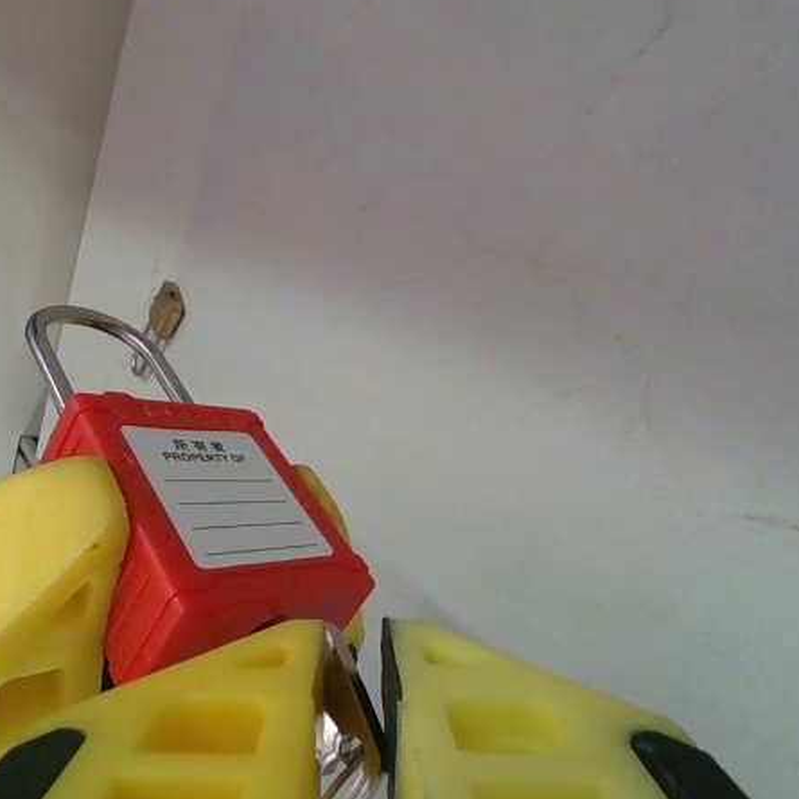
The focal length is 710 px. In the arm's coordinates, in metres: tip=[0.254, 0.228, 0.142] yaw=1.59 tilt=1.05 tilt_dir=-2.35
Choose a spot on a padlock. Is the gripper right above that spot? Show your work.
Padlock: pixel (234, 553)
Going straight down, the gripper lands at: (760, 607)
Gap right in the image ≈ -0.011 m
Gap up in the image ≈ 0.012 m
Image right, in the arm's axes = (cos(yaw), sin(yaw)) = (cos(1.59), sin(1.59)) = (-0.019, 1.000)
Image up, in the arm's axes = (-sin(yaw), cos(yaw)) = (-1.000, -0.019)
Move = gap right × image right + gap up × image up = -0.011 × (-0.019, 1.000) + 0.012 × (-1.000, -0.019) = (-0.012, -0.011) m
Target = tip + move = (0.254, 0.228) + (-0.012, -0.011) = (0.242, 0.217) m
Distance to move = √((-0.012)² + (-0.011)²) = 0.016 m
Lined up (within 0.02 m)? 0.016 < 0.02, so yes
